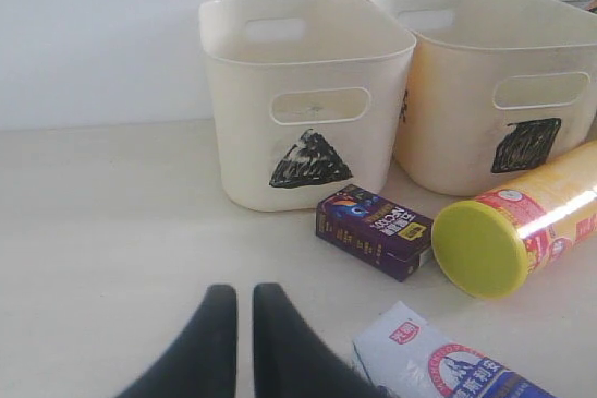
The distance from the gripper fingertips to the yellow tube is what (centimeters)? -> ~27.1 centimeters
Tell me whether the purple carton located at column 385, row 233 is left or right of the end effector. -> right
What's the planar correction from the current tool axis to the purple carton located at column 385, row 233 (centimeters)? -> right: 10.1 centimeters, then down: 9.2 centimeters
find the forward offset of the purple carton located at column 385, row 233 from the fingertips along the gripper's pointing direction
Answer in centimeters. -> ~26.2 centimeters
